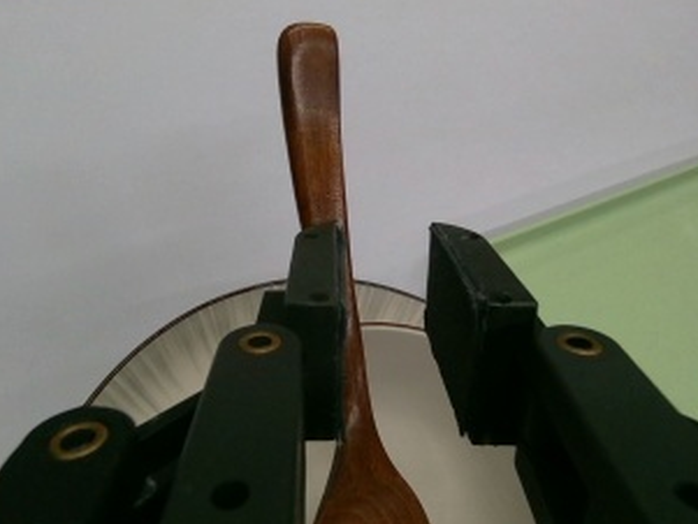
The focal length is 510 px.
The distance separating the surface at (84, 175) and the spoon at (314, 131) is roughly 6.2 inches.
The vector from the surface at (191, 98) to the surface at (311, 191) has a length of 6.9 inches.
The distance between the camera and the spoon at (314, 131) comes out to 4.4 inches.
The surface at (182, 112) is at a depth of 10.0 inches.
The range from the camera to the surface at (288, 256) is 9.1 inches.
